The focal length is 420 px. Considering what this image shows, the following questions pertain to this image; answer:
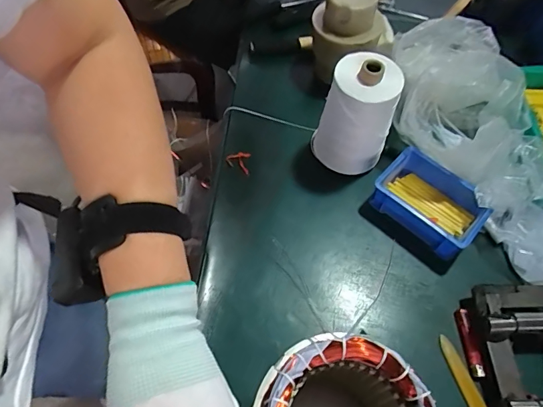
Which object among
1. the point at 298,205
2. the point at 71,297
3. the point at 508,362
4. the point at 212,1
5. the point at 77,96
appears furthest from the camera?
the point at 212,1

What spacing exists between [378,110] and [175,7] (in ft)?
2.62

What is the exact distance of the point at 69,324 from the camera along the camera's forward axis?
53.4 cm

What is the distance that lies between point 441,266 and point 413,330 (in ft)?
0.34

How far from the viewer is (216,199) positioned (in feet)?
2.05

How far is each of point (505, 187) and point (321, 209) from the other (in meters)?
0.25

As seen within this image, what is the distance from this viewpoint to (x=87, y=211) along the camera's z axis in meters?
0.28

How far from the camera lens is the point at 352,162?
0.60 m

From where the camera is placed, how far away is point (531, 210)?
0.57 m

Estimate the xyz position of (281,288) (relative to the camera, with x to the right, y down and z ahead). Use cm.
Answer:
(1.4, 11.3, 56.0)

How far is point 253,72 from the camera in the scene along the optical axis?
0.77 metres

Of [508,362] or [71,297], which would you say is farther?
[508,362]

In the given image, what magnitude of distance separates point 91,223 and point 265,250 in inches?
12.98

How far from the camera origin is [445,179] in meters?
0.59

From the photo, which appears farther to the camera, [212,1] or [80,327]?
[212,1]

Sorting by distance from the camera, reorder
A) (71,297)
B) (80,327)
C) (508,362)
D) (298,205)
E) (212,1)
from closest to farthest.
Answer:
(71,297), (508,362), (80,327), (298,205), (212,1)

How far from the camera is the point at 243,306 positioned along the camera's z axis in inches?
21.67

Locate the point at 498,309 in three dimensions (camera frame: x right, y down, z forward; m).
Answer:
(0.282, 0.132, 0.520)

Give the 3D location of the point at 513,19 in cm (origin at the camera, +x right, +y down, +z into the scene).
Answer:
(44.3, -33.8, 76.8)

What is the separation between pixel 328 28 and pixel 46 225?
19.37 inches

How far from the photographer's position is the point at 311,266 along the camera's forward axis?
57.7 centimetres

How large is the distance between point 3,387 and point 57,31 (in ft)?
0.87

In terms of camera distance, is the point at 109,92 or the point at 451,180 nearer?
the point at 109,92
